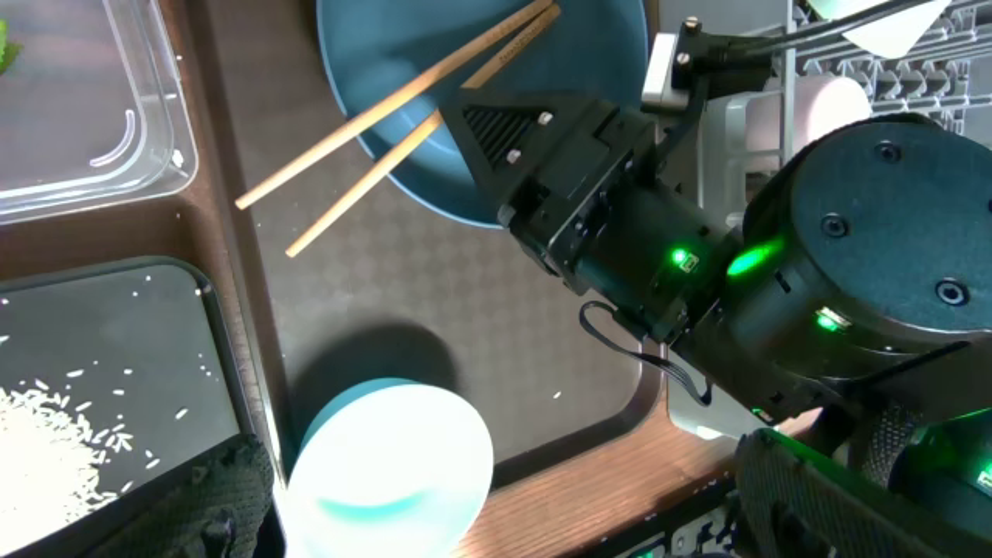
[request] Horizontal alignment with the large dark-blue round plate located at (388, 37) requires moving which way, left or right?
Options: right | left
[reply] left
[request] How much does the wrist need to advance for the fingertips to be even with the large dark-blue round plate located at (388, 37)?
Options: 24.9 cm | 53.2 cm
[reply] 24.9 cm
